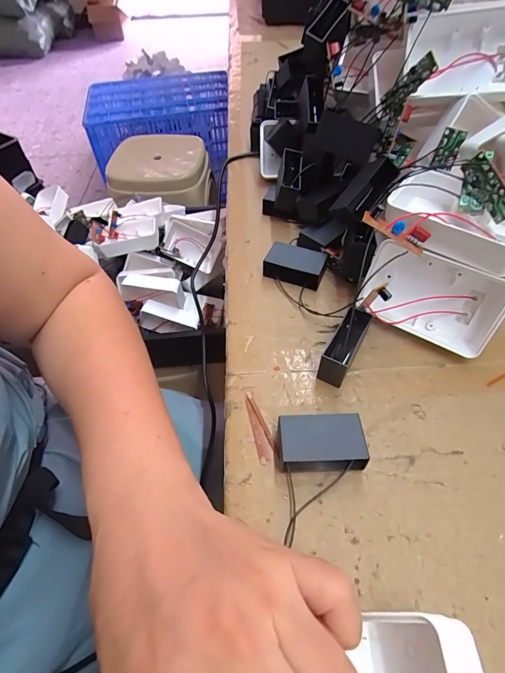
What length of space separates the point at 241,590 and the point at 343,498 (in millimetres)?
91

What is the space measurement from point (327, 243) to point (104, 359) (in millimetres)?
206

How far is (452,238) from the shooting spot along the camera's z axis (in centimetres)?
22.4

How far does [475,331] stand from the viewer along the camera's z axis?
0.854 ft

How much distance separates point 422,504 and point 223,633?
13.3 cm

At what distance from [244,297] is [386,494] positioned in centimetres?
17.4

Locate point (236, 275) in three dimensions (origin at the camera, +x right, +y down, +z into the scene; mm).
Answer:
(-14, -53, 309)

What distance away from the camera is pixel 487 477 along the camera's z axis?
0.206m

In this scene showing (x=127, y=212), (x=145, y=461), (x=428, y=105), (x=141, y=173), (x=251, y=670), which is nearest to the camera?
(x=251, y=670)

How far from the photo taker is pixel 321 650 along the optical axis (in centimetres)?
12.0

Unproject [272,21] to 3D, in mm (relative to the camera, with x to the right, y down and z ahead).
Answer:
(44, -678, 768)

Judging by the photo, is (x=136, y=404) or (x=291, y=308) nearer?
(x=136, y=404)

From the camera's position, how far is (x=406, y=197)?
0.874 ft

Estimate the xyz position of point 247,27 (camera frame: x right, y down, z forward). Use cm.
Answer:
(-1.2, -71.3, 82.3)

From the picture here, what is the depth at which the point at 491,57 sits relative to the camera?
276 millimetres

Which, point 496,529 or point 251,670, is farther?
point 496,529

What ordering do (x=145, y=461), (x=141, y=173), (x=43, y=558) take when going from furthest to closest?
1. (x=141, y=173)
2. (x=43, y=558)
3. (x=145, y=461)

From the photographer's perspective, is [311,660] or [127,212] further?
[127,212]

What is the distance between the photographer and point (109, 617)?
12.9 centimetres

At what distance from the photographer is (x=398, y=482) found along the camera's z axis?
207 mm

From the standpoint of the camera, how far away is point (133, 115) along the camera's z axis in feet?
4.922

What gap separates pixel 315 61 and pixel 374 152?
132mm

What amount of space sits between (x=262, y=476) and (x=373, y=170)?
234 mm
